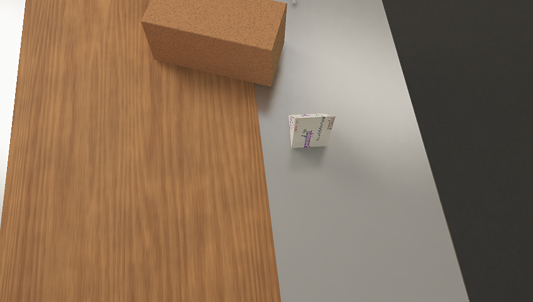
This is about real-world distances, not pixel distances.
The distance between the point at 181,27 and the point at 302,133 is 6.9 inches.
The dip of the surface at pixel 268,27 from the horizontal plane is 0 degrees.
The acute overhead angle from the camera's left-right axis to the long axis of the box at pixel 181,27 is 15 degrees.
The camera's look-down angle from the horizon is 66 degrees.
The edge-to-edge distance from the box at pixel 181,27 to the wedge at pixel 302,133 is 1.7 inches.
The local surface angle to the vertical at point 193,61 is 0 degrees.
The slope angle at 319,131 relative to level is 90 degrees.
